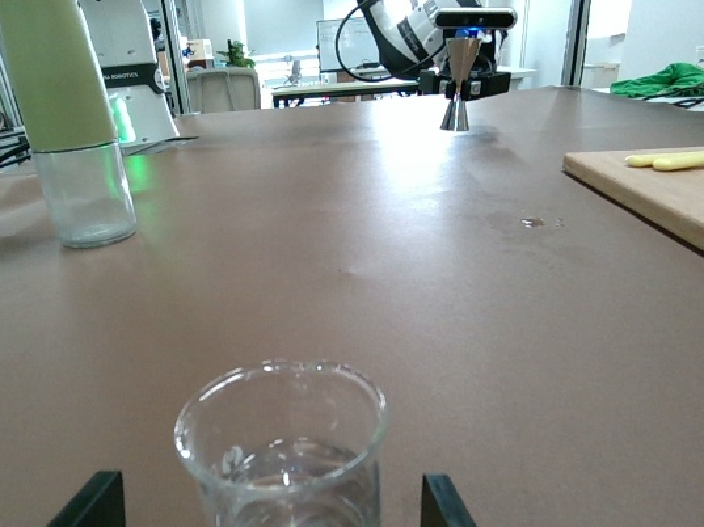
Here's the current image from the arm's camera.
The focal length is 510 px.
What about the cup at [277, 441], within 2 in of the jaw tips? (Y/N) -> Y
